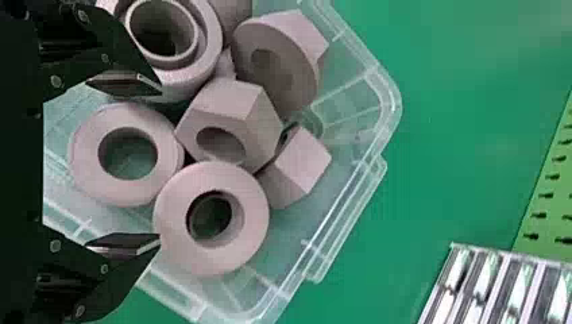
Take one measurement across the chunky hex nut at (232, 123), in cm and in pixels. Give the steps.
Real size ≈ 8.9 cm
Edges: (185, 113), (280, 134)
Apparent size = √((280 - 185)² + (134 - 113)²) = 97 px
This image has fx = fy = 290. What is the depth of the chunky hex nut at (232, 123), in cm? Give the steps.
Depth = focal length · real size / apparent size = 290 · 8.9 / 97 = 26.6 cm
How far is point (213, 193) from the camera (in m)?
0.272
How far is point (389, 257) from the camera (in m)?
0.452
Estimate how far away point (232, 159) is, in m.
0.294
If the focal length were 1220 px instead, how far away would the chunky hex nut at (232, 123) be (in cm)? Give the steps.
Depth = focal length · real size / apparent size = 1220 · 8.9 / 97 = 111.9 cm
